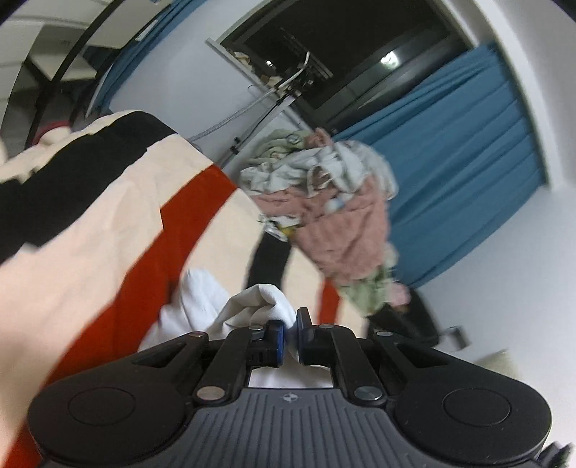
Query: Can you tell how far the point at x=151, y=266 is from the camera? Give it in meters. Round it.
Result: 0.3 m.
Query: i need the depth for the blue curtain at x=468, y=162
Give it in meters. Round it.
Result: 1.5 m.
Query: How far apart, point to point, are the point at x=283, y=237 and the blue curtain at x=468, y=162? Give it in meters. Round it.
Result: 1.7 m.
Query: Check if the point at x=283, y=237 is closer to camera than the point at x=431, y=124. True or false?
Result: True.
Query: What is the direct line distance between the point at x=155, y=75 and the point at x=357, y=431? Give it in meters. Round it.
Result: 1.9 m.
